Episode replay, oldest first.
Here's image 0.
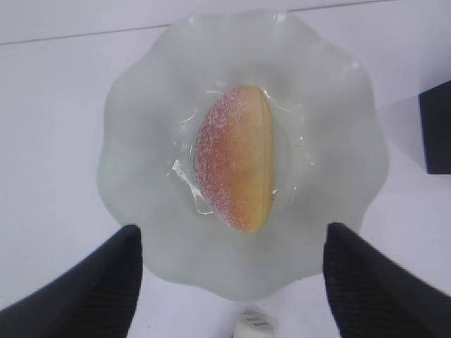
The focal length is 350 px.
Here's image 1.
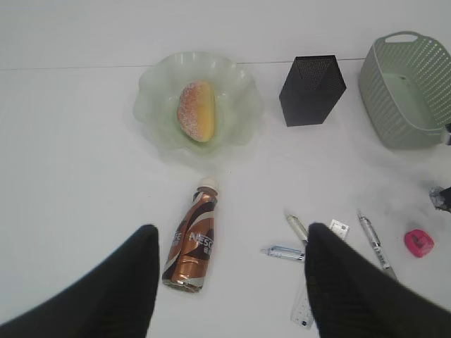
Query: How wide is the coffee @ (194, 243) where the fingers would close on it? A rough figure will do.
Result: About 5 cm.
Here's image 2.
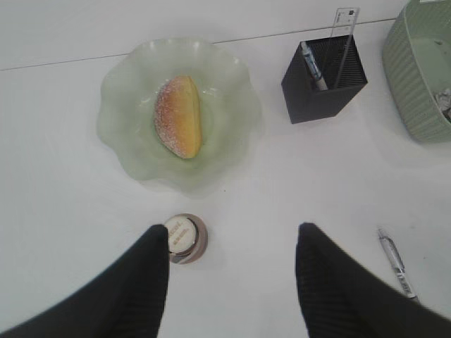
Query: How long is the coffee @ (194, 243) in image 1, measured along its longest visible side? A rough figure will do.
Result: About 16 cm.
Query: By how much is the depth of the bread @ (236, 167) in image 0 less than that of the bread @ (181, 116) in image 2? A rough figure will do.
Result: 20 cm.
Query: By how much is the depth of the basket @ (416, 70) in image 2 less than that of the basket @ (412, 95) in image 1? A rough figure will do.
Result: 25 cm.
